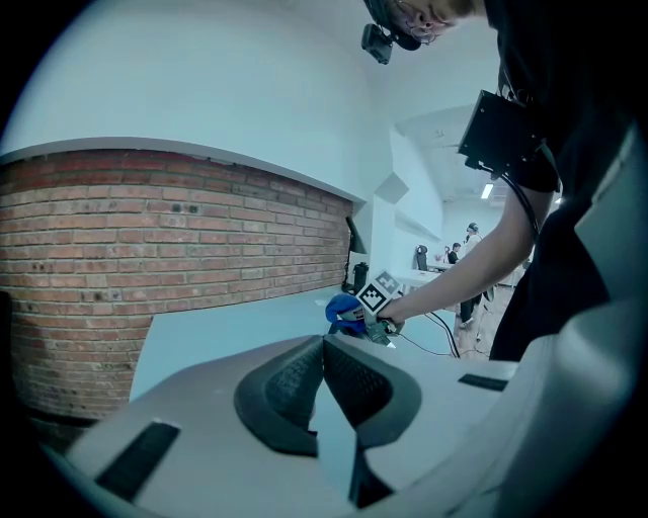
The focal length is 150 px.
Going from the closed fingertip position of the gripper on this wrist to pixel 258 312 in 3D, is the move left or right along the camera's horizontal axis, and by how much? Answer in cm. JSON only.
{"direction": "left", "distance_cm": 30.5}

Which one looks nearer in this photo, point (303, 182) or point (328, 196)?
point (303, 182)

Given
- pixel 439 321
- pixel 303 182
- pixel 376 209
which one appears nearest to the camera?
pixel 439 321

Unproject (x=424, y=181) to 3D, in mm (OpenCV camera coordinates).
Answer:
(1960, -1522, 2498)

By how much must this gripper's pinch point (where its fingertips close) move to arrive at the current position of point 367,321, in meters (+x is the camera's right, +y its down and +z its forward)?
(0.095, 0.097, 0.238)

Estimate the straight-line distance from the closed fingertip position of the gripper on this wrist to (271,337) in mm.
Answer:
465

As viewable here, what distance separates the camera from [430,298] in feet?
0.95

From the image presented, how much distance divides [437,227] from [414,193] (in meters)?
2.14

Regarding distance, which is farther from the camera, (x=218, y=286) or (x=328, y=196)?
(x=328, y=196)

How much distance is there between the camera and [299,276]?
36.80 inches

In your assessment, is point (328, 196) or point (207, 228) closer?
point (207, 228)

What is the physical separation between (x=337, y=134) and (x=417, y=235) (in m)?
2.56

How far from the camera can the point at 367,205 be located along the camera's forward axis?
115.2cm

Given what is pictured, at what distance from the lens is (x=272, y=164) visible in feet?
1.98

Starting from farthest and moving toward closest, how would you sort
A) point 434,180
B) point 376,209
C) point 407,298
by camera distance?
point 434,180 → point 376,209 → point 407,298

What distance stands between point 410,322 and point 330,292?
516 millimetres

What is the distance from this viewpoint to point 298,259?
918mm

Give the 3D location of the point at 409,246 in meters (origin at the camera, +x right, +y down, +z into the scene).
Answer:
(1.452, -0.219, 2.414)

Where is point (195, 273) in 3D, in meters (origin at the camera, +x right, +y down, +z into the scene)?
(-0.562, 0.064, 0.554)

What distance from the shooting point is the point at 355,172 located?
981 millimetres

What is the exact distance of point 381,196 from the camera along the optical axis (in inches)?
46.52

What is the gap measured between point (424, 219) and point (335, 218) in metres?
2.32

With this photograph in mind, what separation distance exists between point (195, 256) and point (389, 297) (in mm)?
741

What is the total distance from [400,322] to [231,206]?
78.8 centimetres

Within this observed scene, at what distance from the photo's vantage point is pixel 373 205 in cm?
112.1

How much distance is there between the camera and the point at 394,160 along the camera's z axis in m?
1.00

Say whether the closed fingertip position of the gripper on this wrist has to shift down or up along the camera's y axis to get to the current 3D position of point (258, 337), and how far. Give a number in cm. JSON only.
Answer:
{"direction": "down", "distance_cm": 21.5}
